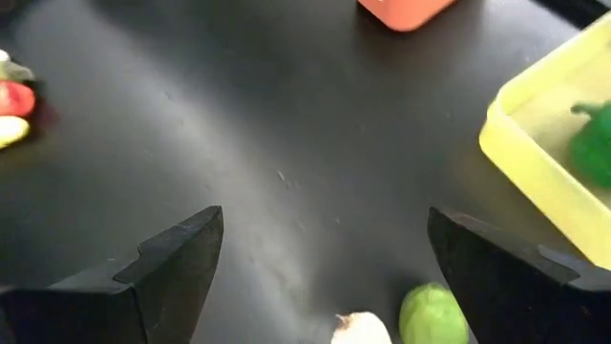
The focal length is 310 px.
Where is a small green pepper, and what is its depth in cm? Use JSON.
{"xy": [590, 142], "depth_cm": 21.8}
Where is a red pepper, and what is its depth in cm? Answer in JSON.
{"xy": [17, 98], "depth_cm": 35.5}
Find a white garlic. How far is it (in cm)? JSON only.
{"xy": [361, 329], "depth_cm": 21.1}
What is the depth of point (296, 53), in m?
0.334
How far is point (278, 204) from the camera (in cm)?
28.5
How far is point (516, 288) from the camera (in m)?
0.069
